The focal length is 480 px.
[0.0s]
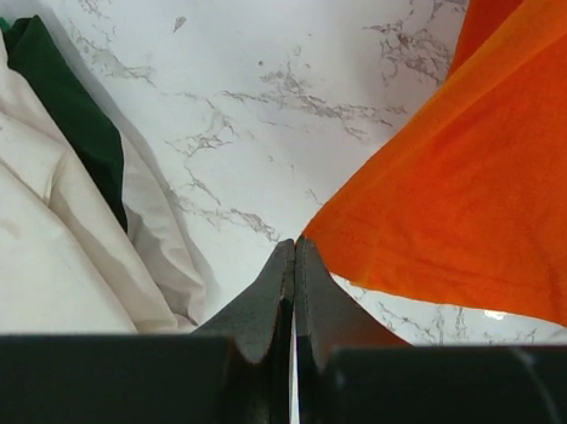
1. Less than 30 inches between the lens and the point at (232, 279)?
Yes
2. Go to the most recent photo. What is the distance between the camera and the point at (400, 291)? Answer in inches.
12.1
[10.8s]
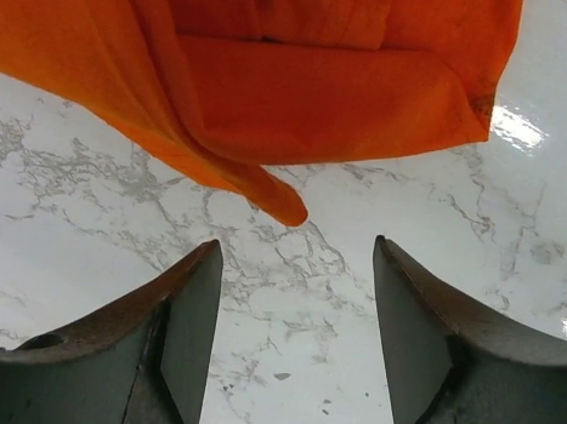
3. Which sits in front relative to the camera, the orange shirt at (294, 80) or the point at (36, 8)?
point at (36, 8)
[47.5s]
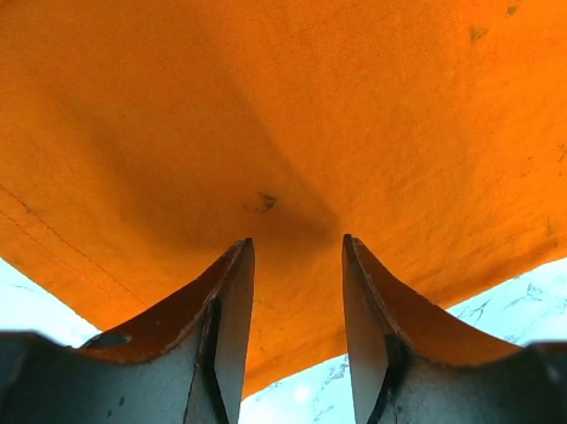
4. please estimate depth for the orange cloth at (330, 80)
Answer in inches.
5.1
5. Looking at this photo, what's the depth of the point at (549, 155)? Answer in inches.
6.0
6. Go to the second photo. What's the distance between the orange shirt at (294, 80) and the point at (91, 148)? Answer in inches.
4.6
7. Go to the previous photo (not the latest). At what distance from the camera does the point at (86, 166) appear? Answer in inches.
8.7
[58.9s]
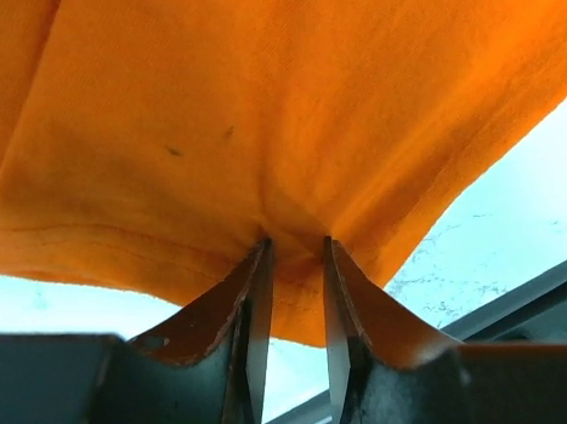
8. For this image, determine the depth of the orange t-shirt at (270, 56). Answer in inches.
4.3
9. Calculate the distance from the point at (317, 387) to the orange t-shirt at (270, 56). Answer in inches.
7.3
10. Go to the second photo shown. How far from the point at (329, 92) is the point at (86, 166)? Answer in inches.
5.2
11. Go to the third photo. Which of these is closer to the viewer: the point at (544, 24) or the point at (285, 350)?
point at (544, 24)
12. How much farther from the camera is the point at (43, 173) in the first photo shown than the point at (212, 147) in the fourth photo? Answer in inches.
6.9
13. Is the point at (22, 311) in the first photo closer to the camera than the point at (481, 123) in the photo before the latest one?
No
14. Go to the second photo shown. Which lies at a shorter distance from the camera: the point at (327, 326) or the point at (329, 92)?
point at (329, 92)
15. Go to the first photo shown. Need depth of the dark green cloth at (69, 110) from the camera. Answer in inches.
12.5
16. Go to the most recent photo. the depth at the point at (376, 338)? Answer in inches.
3.0
